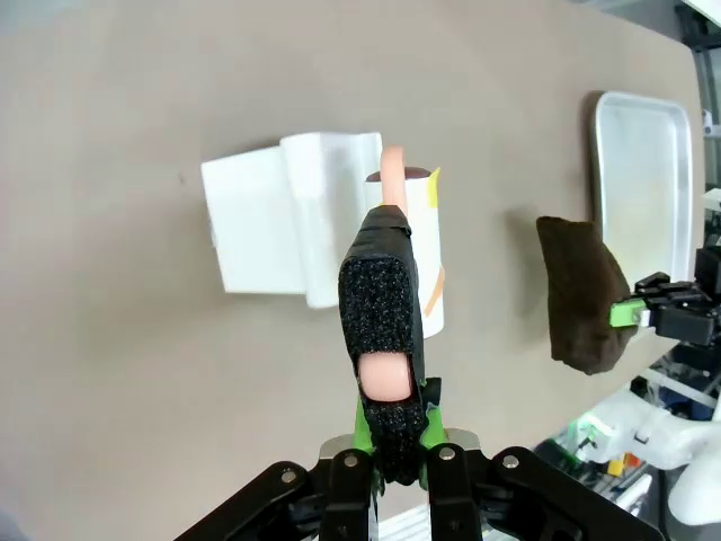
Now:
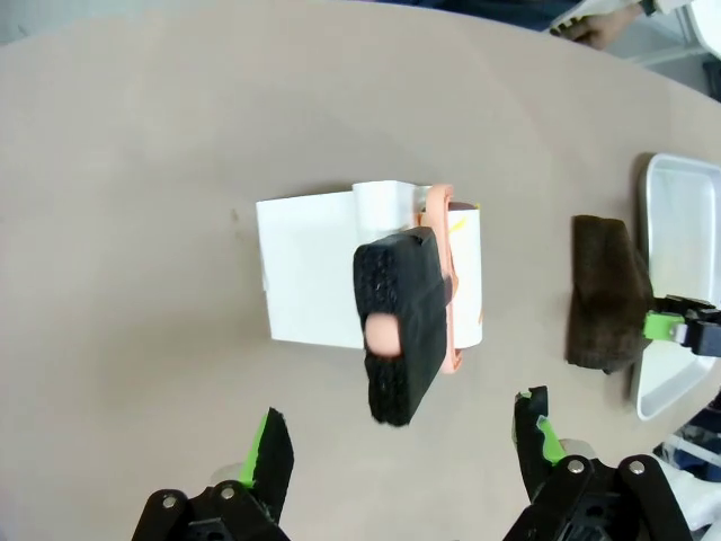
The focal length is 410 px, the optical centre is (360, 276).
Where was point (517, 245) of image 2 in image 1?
[460, 185]
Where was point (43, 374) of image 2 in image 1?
[25, 348]
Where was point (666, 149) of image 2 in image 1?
[619, 86]
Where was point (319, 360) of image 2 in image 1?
[273, 307]
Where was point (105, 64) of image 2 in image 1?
[53, 55]
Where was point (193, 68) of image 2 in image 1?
[133, 48]
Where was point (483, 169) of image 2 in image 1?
[421, 115]
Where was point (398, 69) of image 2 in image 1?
[329, 26]
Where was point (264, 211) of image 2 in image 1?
[208, 173]
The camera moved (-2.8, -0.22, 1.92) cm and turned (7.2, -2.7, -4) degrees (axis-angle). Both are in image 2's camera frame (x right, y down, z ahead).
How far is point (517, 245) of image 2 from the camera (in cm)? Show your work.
In image 1: (460, 185)
Lens distortion: too large to triangulate
Depth ≈ 36.4 cm
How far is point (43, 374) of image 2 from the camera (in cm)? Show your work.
In image 1: (25, 348)
Lens distortion: too large to triangulate
Depth ≈ 24.3 cm
